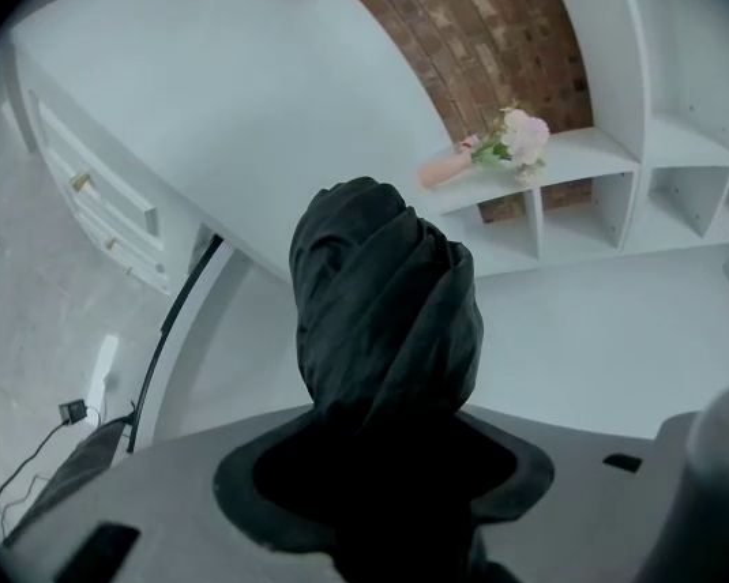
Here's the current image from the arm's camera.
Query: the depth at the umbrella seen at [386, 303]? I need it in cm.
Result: approximately 8.4 centimeters
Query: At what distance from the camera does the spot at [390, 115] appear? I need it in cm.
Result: approximately 38.8 centimeters
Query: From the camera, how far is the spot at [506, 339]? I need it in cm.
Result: approximately 72.5 centimeters
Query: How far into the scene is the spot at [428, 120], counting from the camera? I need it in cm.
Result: approximately 46.8 centimeters
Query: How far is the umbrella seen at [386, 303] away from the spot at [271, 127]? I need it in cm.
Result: approximately 23.8 centimeters
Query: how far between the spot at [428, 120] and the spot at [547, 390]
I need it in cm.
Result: approximately 96.5 centimeters
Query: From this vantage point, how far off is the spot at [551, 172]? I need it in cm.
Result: approximately 30.2 centimeters
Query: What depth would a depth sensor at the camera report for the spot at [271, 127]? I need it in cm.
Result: approximately 18.6 centimeters
